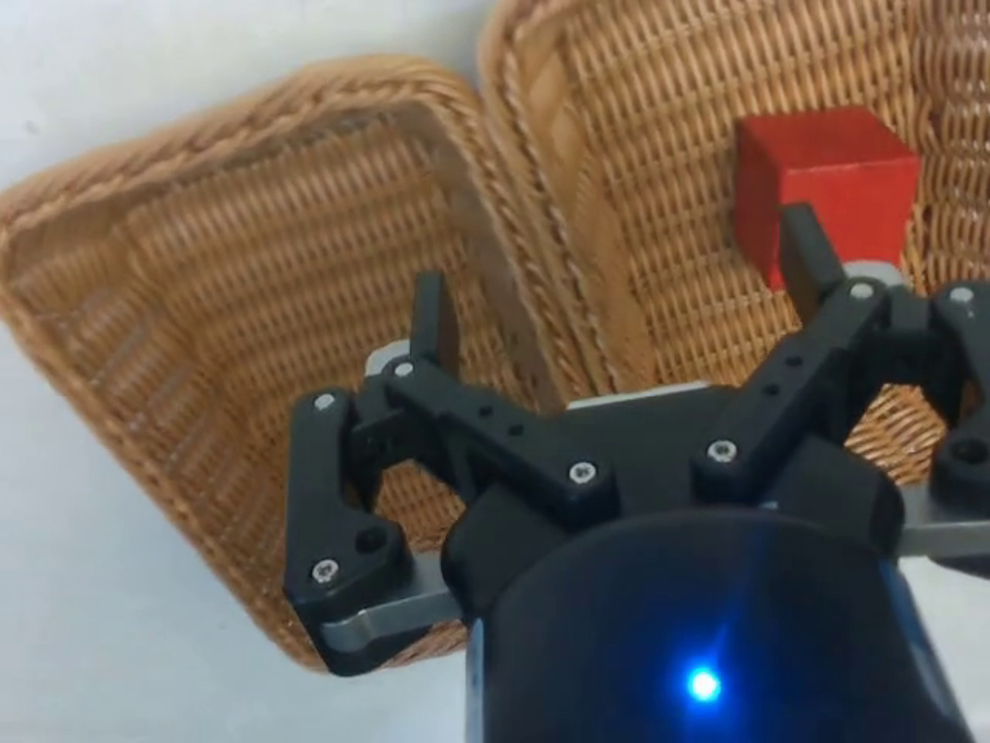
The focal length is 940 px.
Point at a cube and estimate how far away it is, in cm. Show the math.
Pixel: (820, 174)
Opposite edges: (734, 206), (916, 188)
Apparent size = sqrt((916 - 734)**2 + (206 - 188)**2) = 183 px
Physical size ~ 7.2 cm
Distance = focal length * physical size / apparent size = 940 * 7.2 / 183 = 37.0 cm
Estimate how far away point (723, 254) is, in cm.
41.6
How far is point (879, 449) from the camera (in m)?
0.48
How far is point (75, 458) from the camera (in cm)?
47.9
